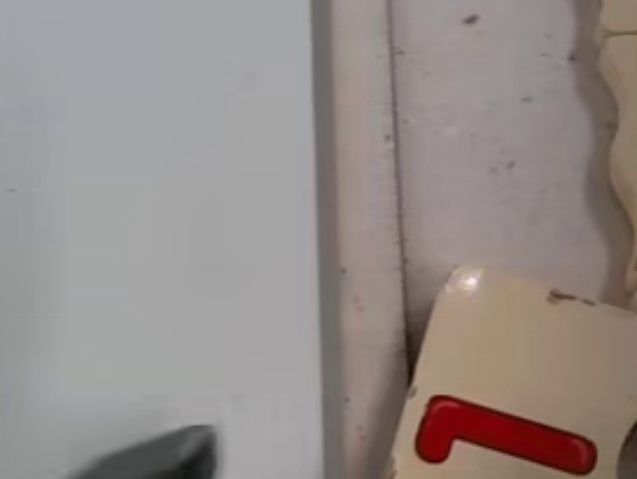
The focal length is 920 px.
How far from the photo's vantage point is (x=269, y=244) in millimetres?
128

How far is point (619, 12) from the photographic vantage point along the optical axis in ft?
0.419

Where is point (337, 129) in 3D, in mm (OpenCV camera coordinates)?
(3, -15, 131)

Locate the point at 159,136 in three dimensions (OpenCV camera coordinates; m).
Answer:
(-0.022, -0.014, 0.135)

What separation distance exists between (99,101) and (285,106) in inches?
1.08

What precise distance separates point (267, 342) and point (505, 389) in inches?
1.27

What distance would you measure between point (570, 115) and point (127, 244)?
63 mm

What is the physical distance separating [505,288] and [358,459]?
28 mm

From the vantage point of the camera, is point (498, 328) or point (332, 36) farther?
point (332, 36)

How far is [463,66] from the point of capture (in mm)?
129

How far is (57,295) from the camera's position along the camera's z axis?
128 mm

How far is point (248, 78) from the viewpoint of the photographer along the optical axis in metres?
0.137

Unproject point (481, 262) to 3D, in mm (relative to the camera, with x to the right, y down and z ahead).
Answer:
(21, 3, 118)

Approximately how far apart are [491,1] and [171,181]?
0.168 ft

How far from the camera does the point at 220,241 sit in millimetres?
128

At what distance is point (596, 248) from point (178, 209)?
5.7 centimetres

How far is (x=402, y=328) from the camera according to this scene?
118 mm

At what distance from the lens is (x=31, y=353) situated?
12.5cm

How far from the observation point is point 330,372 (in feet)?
0.393
